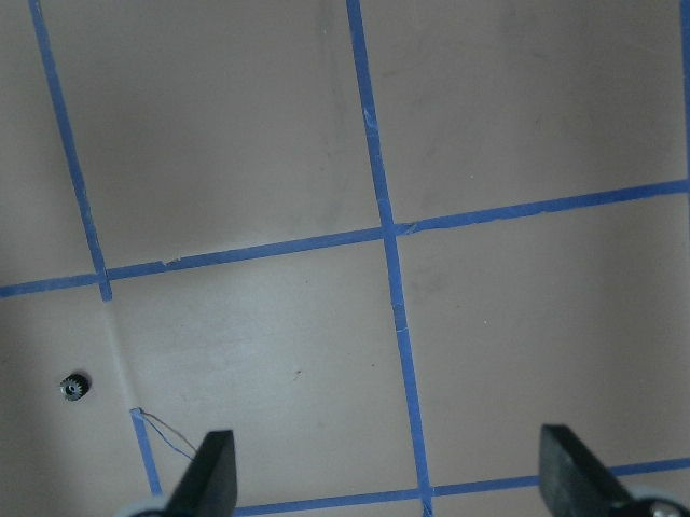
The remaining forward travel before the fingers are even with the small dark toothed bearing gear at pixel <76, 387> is 27.6 cm.
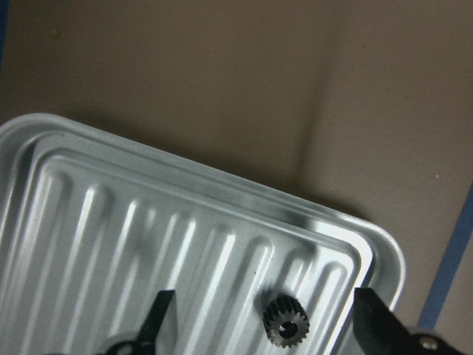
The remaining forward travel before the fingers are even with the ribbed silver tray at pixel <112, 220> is 0.7 cm.
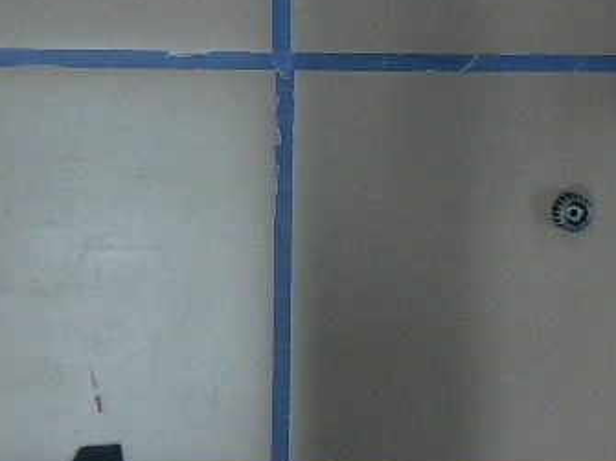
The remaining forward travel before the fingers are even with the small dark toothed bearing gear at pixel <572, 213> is 32.0 cm.
